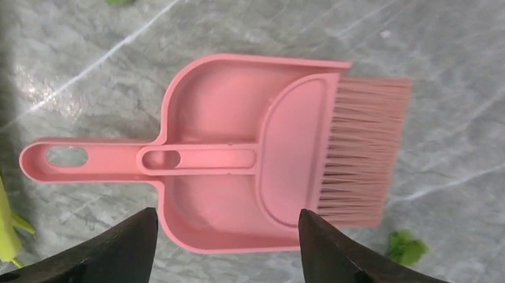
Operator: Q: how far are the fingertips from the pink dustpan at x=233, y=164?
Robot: Distance is 9.0 cm.
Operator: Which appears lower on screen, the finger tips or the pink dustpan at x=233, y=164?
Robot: In the 2D image, the finger tips appear lower than the pink dustpan at x=233, y=164.
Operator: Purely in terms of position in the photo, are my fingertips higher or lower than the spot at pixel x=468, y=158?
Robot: In the photo, the fingertips appear lower than the spot at pixel x=468, y=158.
